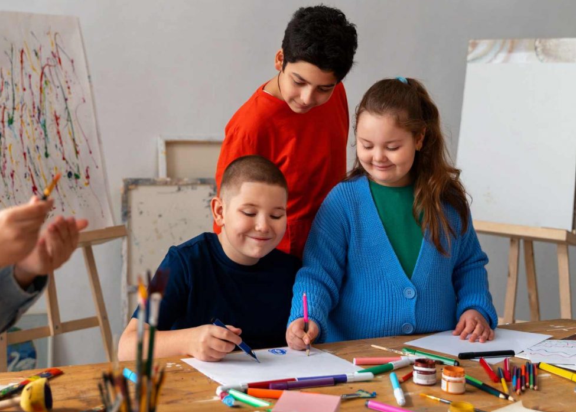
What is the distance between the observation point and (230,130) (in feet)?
5.73

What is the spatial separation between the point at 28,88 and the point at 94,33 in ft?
2.16

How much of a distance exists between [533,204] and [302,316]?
1.45 metres

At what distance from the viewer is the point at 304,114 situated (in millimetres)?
1768

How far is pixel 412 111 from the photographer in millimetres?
1610

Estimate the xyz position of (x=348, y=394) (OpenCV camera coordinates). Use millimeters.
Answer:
(99, 308, 1078)

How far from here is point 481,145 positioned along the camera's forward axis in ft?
8.77

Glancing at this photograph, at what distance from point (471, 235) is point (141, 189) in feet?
5.06

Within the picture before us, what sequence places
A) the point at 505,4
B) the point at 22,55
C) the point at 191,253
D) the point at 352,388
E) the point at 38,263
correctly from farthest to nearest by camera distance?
the point at 505,4
the point at 22,55
the point at 191,253
the point at 352,388
the point at 38,263

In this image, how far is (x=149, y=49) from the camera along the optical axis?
2.79 m

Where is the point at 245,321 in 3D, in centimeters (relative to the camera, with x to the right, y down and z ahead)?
(-10, 27, 152)

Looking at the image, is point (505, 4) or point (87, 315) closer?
point (87, 315)

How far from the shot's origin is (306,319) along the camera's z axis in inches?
54.4

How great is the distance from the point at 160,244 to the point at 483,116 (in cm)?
144

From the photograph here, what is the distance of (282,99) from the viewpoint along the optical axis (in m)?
1.74

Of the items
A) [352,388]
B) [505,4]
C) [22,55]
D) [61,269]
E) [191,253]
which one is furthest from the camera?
[505,4]

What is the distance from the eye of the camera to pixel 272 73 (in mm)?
3003

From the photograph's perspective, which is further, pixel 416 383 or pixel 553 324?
pixel 553 324

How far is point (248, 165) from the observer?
4.91ft

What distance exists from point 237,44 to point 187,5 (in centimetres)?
27

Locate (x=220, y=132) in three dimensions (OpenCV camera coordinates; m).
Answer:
(-0.30, -0.33, 2.93)

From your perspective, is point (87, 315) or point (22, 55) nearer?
point (22, 55)

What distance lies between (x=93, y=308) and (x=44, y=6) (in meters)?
1.25
